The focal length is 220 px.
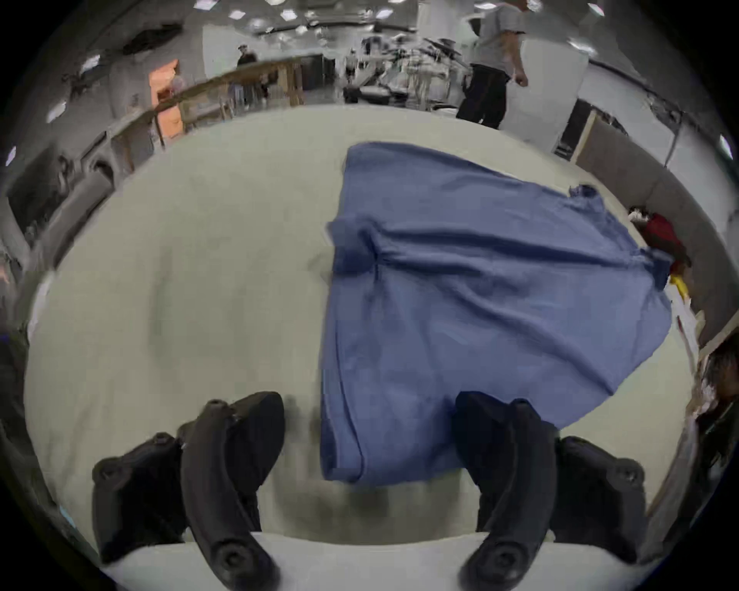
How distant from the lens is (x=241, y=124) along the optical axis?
339 mm

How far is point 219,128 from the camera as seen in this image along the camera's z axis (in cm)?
34.2
